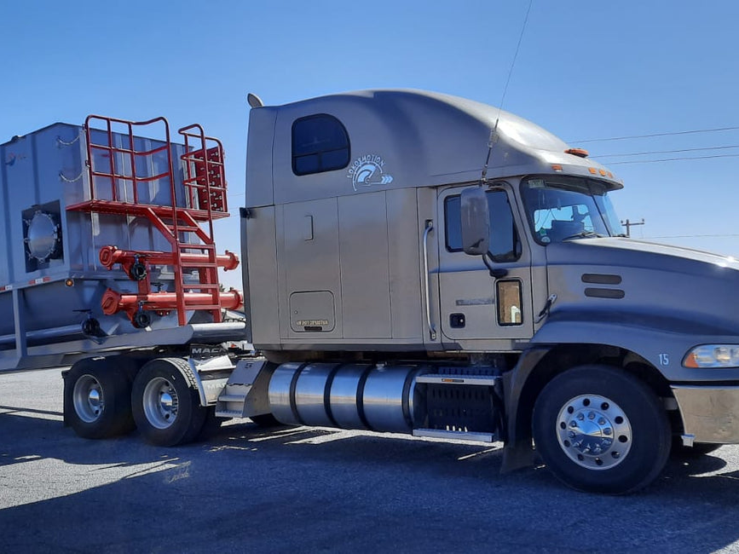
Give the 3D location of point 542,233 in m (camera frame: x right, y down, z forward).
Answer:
(1.43, -0.37, 7.48)

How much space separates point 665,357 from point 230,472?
3818 mm

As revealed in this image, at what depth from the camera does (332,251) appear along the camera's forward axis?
852 cm

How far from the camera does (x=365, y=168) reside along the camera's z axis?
834 centimetres

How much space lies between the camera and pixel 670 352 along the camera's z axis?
21.7ft

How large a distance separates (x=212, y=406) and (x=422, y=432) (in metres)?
2.69

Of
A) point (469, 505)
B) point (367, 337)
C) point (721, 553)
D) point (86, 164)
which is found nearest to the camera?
point (721, 553)

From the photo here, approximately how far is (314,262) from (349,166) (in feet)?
3.29

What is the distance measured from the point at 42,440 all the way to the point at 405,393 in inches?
198

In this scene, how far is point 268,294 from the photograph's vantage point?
8.94m

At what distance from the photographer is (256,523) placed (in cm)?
600

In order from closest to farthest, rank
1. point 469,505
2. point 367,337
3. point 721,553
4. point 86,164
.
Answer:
point 721,553 < point 469,505 < point 367,337 < point 86,164

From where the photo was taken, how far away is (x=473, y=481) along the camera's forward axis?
7.46m

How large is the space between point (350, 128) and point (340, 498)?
3.58 m

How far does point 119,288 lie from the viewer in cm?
1084

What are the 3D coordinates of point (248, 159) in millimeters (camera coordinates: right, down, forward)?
(-1270, -1231, 9105)

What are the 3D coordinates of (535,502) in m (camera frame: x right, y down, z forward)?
(1.21, 1.66, 6.60)

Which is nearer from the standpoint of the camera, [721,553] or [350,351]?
[721,553]

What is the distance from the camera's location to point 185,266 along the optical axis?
35.5 feet

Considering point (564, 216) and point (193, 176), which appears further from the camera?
point (193, 176)

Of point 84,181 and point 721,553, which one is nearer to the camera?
point 721,553

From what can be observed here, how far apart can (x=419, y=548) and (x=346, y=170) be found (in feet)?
13.6

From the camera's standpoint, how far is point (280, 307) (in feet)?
29.1
